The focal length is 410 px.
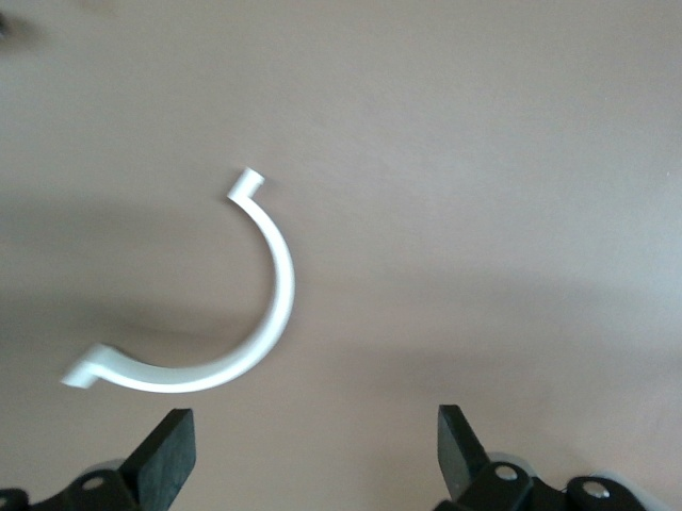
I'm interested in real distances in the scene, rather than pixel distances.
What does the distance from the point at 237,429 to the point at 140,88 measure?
0.270 m

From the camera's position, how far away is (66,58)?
264 millimetres

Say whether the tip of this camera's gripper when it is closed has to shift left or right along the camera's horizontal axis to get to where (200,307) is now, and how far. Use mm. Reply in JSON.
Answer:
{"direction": "left", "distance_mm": 99}

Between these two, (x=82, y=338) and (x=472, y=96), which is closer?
(x=82, y=338)

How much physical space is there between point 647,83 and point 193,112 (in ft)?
1.324

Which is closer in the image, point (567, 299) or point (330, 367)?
point (330, 367)

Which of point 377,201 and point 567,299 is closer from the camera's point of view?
point 377,201

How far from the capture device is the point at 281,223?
0.319 metres

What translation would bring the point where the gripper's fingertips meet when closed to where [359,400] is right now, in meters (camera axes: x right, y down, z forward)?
(0.024, 0.063, 0.201)

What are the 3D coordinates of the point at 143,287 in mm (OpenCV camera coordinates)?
(-148, 20, 302)

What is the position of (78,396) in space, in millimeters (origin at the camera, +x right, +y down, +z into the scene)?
(-198, 102, 305)

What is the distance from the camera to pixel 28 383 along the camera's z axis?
0.294 meters

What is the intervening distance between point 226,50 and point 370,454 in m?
0.355

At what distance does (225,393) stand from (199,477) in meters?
0.077

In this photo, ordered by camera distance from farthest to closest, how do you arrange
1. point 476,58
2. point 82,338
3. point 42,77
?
1. point 476,58
2. point 82,338
3. point 42,77

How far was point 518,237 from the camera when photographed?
0.377 m

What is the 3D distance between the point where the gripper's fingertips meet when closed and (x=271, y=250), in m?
0.178

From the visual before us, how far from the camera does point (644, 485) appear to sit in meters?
0.479

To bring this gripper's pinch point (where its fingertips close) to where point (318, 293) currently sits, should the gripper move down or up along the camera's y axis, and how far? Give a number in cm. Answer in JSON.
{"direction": "up", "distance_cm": 3.5}

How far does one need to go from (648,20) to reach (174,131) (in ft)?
1.374

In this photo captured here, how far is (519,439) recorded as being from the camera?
1.381ft

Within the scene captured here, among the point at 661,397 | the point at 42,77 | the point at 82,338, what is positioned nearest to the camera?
the point at 42,77

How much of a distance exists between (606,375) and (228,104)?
45.3 cm

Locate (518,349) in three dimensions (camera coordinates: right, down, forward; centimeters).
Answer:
(16.9, 8.7, 40.0)

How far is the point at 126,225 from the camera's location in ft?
0.956

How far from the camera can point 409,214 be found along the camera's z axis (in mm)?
345

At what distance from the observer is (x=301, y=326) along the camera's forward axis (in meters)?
0.339
